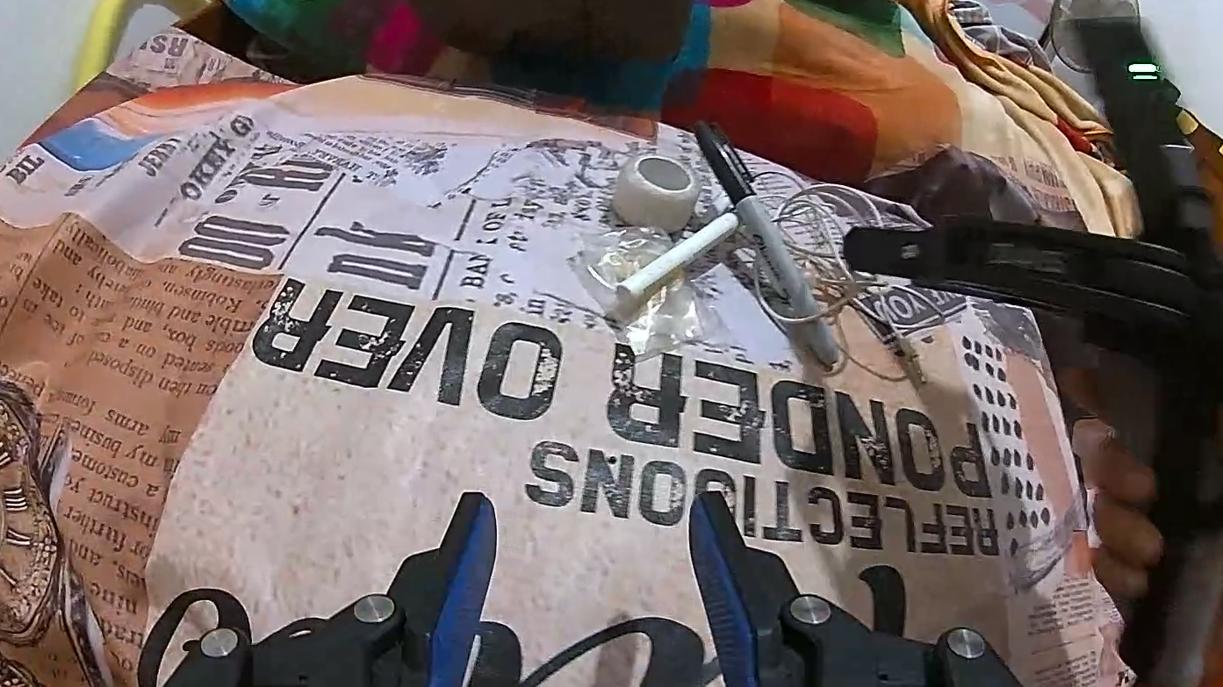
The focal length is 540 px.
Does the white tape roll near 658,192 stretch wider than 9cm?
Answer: No
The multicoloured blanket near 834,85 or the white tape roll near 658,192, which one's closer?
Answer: The white tape roll
